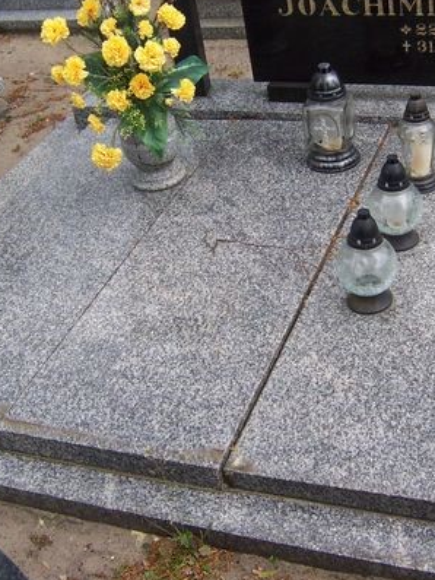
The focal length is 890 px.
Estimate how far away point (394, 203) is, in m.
2.167
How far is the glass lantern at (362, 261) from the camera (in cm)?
204.2
